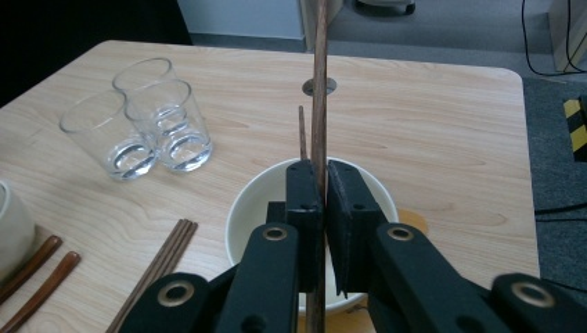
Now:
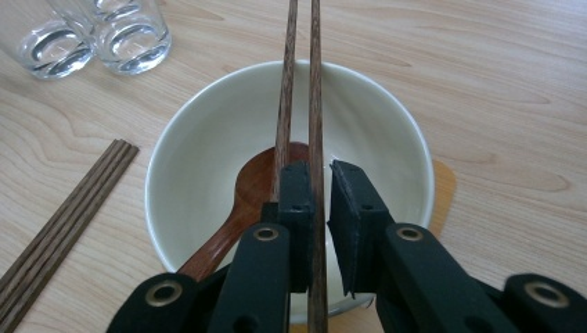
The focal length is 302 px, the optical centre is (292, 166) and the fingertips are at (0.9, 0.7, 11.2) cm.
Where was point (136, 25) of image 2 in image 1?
[186, 137]
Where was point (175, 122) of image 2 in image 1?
[237, 201]
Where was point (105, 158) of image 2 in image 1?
[175, 233]
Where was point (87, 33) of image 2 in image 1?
[155, 144]
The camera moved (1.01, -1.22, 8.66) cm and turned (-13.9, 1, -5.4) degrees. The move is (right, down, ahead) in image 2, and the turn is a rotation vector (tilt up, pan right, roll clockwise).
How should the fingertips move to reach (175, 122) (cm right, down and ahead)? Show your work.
Match in image 1: (237, 201)
Lens distortion: small
With the camera's turn undone = (237, 201) rotated by (13.9, -1, 5.4) degrees = (232, 122)
Parallax in x = 232 − 175 = 57 px
Pixels from centre = 232 − 292 = -60 px
Depth = (focal length × move right − pixels from centre × move ahead) / parallax = (302 × 1.01 − (-60) × 8.66) / 57 = (305.02 − (-519.6)) / 57 = 824.62 / 57 = 14.5 cm
Right of the camera = (x − centre x) × depth / focal length = (175 − 292) × 14.5 / 302 = -5.6 cm
Down from the camera = (y − centre y) × depth / focal length = (122 − 166) × 14.5 / 302 = -2.1 cm
From the fingertips = (right, down, depth) − fingertips = (-5.6, -2.1, 14.5) − (0.9, 0.7, 11.2) = (-6.5, -2.8, 3.3) cm
Between the fingers? no
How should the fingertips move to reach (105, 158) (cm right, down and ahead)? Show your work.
Match in image 1: (175, 233)
Lens distortion: small
With the camera's turn undone = (175, 233) rotated by (13.9, -1, 5.4) degrees = (169, 148)
Parallax in x = 169 − 105 = 64 px
Pixels from centre = 169 − 292 = -123 px
Depth = (focal length × move right − pixels from centre × move ahead) / parallax = (302 × 1.01 − (-123) × 8.66) / 64 = (305.02 − (-1065.18)) / 64 = 1370.2 / 64 = 21.4 cm
Right of the camera = (x − centre x) × depth / focal length = (105 − 292) × 21.4 / 302 = -13.3 cm
Down from the camera = (y − centre y) × depth / focal length = (158 − 166) × 21.4 / 302 = -0.6 cm
From the fingertips = (right, down, depth) − fingertips = (-13.3, -0.6, 21.4) − (0.9, 0.7, 11.2) = (-14.2, -1.3, 10.2) cm
Between the fingers? no
